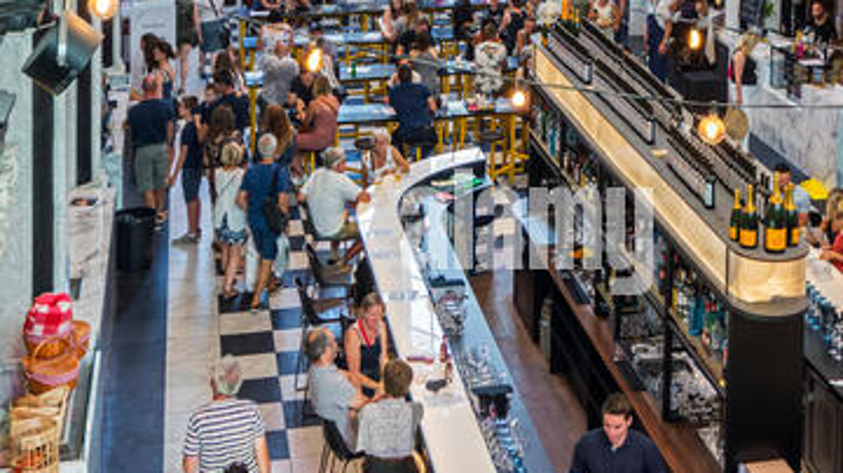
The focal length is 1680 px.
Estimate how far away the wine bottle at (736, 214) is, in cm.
784.6
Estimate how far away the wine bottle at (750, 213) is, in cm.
778.9
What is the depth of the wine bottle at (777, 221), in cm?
773.8
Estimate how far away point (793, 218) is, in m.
7.77
